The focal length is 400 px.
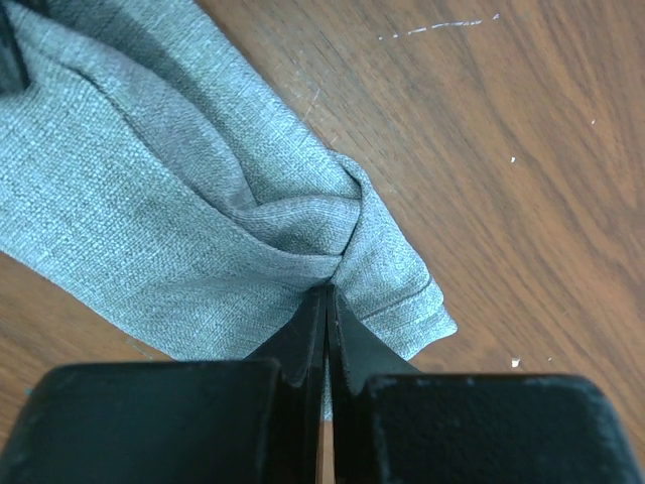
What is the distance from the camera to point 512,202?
6.51 inches

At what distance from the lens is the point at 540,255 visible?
179 mm

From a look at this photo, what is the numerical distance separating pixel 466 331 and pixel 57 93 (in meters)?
0.175

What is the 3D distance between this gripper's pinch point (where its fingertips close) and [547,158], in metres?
0.107

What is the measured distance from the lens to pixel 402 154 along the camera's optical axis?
0.147 metres

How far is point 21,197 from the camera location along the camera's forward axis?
0.328 feet

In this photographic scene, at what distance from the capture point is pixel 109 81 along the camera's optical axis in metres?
0.091

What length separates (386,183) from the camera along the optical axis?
15.0cm

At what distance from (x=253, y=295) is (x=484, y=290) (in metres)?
0.106

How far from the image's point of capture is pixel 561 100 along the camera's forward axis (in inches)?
6.04

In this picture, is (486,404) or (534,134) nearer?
(486,404)

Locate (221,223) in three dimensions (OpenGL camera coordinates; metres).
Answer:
(-0.032, 0.007, -0.114)

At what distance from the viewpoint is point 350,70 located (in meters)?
0.132

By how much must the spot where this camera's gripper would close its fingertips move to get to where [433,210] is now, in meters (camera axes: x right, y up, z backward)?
(0.043, 0.033, -0.009)

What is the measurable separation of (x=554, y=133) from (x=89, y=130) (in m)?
0.162

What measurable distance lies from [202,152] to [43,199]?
0.042 meters

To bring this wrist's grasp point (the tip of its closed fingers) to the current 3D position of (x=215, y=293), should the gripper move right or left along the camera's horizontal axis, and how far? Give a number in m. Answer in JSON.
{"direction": "left", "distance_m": 0.036}

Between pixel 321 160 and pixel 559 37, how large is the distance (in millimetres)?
101

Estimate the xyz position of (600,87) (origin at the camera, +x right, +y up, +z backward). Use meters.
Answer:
(0.107, 0.064, -0.155)

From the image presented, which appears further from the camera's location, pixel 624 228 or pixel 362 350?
pixel 624 228

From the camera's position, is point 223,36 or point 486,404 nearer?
point 486,404

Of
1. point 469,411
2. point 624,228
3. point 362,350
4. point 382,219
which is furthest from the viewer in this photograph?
point 624,228

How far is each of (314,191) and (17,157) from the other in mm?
79

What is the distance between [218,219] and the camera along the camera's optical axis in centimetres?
11.4

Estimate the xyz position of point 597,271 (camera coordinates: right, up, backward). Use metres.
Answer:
(0.129, -0.011, -0.191)

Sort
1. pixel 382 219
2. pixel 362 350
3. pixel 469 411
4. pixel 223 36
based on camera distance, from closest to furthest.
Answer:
pixel 469 411
pixel 362 350
pixel 223 36
pixel 382 219

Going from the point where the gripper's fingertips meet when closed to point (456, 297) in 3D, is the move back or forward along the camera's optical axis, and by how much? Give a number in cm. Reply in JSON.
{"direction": "forward", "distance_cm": 2.8}
